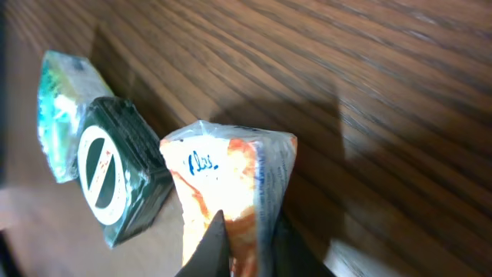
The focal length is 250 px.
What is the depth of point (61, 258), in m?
0.278
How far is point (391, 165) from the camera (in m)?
0.078
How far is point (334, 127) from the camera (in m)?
0.086
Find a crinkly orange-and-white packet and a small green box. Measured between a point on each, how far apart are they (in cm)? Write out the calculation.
Crinkly orange-and-white packet: at (229, 161), depth ~ 7.4 cm
Small green box: at (125, 178), depth ~ 12.3 cm
Offset across the image ~ 5.6 cm
Depth offset = 12.3 - 7.4 = 4.9 cm
Straight-line distance = sqrt(offset across the image**2 + depth offset**2) = sqrt(5.6**2 + 4.9**2) = 7.4 cm
